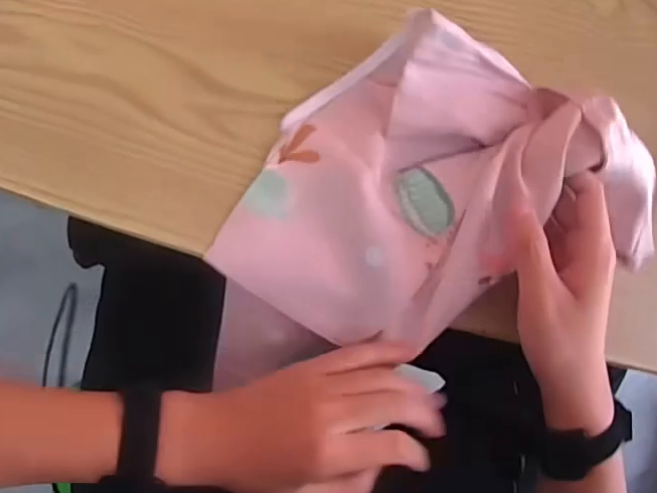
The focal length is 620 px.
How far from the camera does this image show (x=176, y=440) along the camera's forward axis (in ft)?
1.102

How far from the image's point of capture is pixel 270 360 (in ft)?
1.423

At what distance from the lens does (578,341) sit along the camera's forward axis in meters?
0.339

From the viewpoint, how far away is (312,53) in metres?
0.412

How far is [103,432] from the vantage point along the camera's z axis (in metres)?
0.319

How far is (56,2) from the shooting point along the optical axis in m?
0.396

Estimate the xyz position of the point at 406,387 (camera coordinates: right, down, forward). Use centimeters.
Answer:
(4.6, 8.2, 35.1)

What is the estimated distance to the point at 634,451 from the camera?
1169 millimetres

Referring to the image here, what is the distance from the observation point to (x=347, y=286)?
0.385m

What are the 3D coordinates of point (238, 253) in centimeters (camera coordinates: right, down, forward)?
(-5.6, 0.5, 38.9)

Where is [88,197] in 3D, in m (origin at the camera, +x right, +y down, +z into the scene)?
(-0.156, -0.030, 0.382)

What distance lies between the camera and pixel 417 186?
38.8 cm
